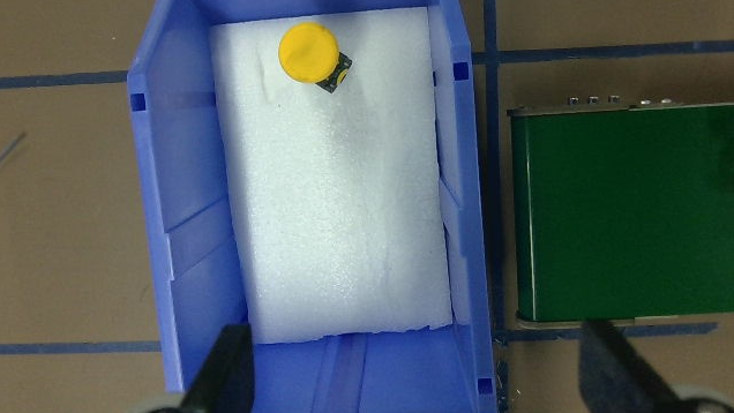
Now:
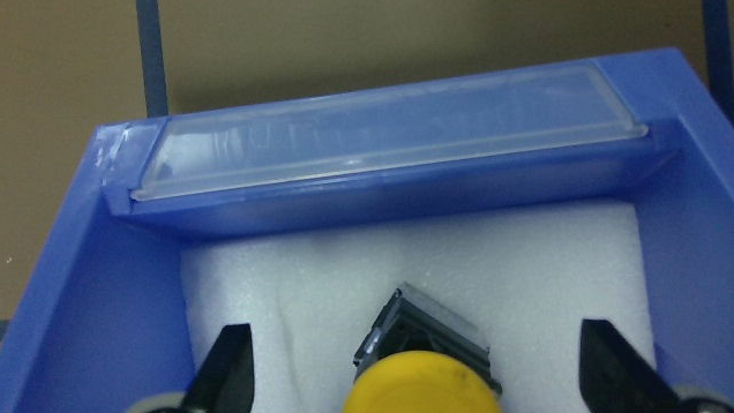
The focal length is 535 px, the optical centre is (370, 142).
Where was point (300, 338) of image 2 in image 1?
[267, 69]
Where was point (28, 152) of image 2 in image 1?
out of view
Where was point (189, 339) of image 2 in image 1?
[212, 71]
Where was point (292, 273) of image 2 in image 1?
[264, 37]
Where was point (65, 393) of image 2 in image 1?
[171, 48]
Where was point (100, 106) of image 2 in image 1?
out of view
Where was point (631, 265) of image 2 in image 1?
[424, 36]
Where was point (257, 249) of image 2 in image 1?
[247, 25]
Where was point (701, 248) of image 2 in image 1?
[432, 7]
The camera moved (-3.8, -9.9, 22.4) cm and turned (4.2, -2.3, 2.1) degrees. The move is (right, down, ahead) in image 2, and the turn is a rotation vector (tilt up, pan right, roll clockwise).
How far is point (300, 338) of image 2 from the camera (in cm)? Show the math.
Same point in image 1: (267, 69)
Lens distortion: small
With the camera's turn undone = (267, 69) rotated by (-4.2, 2.3, -2.1) degrees = (288, 112)
Disparity in y = 112 − 338 = -226 px
Pixels from centre = 112 − 142 = -30 px
Depth = (focal length × move down − pixels from centre × move ahead) ÷ disparity = (535 × (-9.9) − (-30) × 22.4) ÷ (-226) = (-5296.5 − (-672)) ÷ (-226) = -4624.5 ÷ (-226) = 20.5 cm
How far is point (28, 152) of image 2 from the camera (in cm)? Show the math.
Same point in image 1: out of view, so can't triangulate
Depth ≈ 24.2 cm
